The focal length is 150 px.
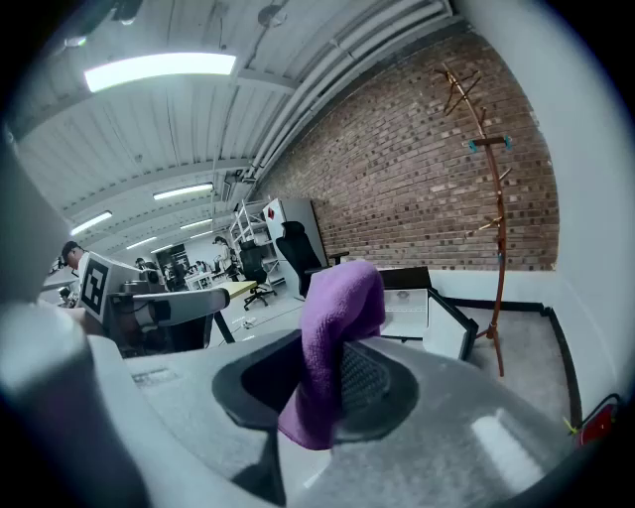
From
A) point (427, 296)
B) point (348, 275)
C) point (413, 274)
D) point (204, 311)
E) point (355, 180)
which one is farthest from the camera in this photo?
point (355, 180)

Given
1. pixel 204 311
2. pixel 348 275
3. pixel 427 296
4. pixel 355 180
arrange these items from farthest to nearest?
pixel 355 180 > pixel 427 296 > pixel 204 311 > pixel 348 275

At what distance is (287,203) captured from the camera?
188.8cm

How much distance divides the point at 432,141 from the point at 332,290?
152.3 centimetres

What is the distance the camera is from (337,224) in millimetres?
1975

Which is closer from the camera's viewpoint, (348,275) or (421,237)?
(348,275)

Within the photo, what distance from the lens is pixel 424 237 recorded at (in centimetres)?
122.3

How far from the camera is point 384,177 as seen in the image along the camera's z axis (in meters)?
1.31

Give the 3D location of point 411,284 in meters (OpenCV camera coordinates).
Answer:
(0.605, 0.190, 0.903)

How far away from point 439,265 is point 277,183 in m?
2.91

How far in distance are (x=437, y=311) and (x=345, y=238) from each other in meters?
1.41

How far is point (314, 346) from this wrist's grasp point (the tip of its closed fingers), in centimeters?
2.3

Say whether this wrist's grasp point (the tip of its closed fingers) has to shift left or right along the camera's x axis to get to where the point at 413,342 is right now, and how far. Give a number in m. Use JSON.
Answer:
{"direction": "right", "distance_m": 0.697}

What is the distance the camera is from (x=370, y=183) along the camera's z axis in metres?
1.44

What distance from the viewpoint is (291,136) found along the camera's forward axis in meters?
1.86

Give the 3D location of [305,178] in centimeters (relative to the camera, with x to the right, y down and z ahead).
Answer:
(-23.0, -117.9, 212.3)

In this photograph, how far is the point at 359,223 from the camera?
1.72 meters

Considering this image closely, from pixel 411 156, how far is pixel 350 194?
771mm

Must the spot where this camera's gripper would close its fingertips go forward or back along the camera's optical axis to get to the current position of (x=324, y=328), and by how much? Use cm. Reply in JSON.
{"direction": "back", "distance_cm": 2.2}

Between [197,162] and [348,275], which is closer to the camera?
[348,275]

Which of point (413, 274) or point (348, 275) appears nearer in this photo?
point (348, 275)

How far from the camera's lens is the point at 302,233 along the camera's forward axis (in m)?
1.63

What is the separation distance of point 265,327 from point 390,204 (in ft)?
6.49

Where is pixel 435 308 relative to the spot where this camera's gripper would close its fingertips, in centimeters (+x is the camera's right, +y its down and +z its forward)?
(66.0, 24.5, 60.1)

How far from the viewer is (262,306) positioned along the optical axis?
232.6 cm

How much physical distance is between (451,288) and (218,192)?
527.7 cm

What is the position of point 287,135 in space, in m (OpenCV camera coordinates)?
(-0.487, -1.774, 1.840)
